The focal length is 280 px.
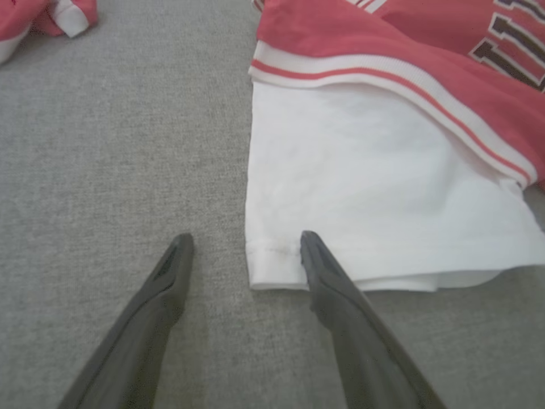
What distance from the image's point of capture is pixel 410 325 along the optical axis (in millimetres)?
103

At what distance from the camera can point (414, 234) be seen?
4.56 inches

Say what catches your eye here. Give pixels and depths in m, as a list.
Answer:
- white sleeve (364, 187): 0.122 m

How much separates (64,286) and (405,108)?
0.506 ft

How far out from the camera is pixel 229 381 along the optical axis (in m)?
0.082

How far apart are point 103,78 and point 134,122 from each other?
37mm

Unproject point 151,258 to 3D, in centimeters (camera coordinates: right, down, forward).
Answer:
(-4.2, 1.9, 9.3)

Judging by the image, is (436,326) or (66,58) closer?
(436,326)

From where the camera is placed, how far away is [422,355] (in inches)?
3.91

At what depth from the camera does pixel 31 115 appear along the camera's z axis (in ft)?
0.371

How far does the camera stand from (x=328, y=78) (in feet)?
0.470

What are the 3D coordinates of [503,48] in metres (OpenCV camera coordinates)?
(0.133, -0.090, 0.169)

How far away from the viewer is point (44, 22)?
141 millimetres

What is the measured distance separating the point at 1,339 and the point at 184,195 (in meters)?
0.074

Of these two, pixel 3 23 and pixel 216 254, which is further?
pixel 3 23

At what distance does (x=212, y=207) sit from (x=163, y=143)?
3.8 cm

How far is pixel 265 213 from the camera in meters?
0.109
